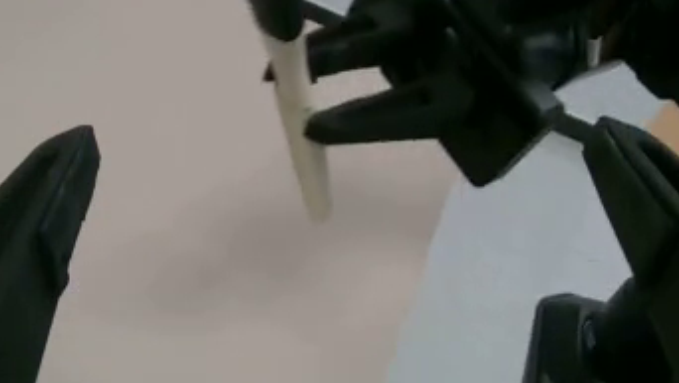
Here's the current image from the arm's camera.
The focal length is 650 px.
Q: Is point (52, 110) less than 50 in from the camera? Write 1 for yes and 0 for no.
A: 1
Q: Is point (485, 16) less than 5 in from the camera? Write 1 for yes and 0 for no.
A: 0
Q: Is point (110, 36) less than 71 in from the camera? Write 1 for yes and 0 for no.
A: 1
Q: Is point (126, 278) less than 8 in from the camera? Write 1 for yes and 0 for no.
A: 0
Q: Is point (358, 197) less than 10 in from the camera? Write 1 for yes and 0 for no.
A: 0
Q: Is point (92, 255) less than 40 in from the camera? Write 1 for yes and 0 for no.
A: 1
